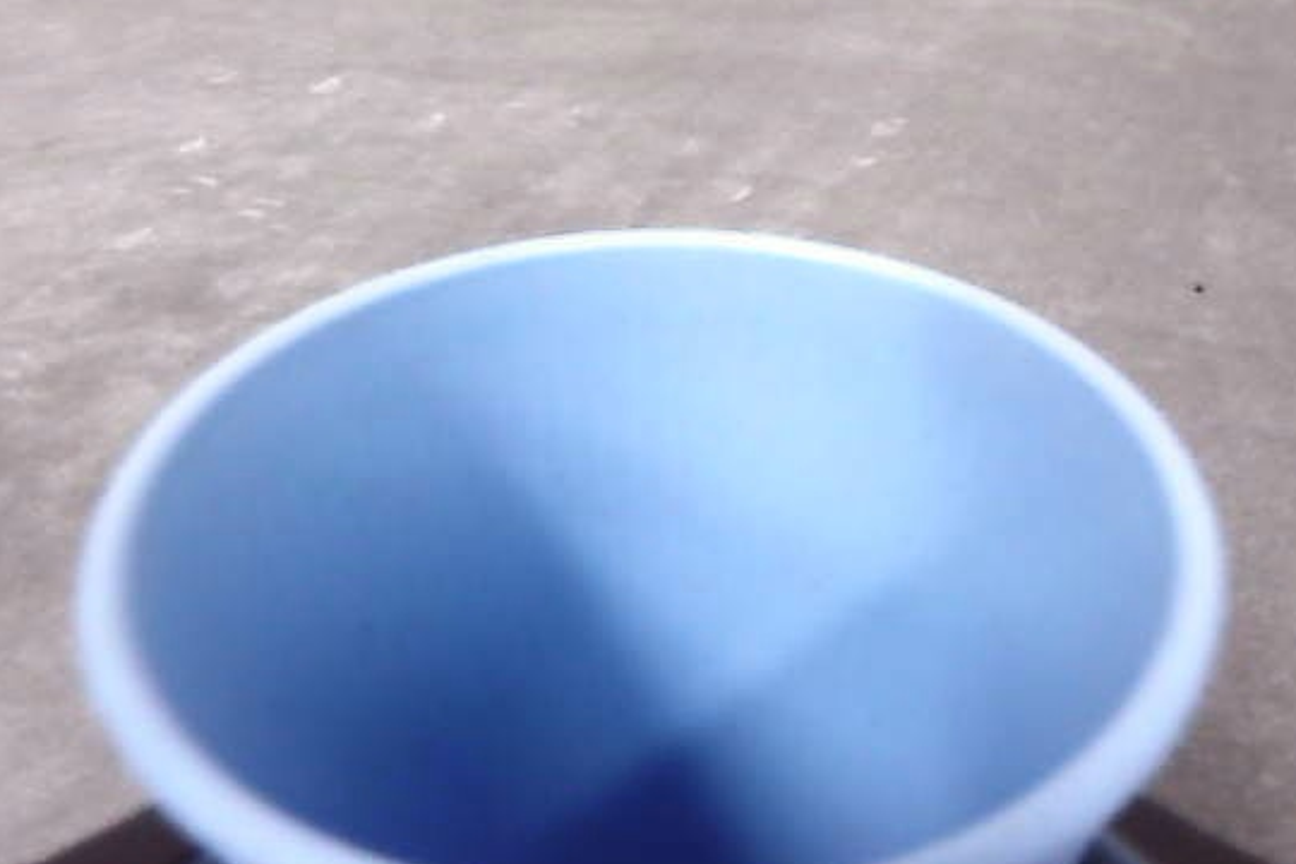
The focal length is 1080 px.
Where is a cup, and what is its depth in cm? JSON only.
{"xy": [654, 663], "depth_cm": 12.6}
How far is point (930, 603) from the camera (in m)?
0.104
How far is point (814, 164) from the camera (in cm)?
36.7
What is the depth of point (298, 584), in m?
0.096
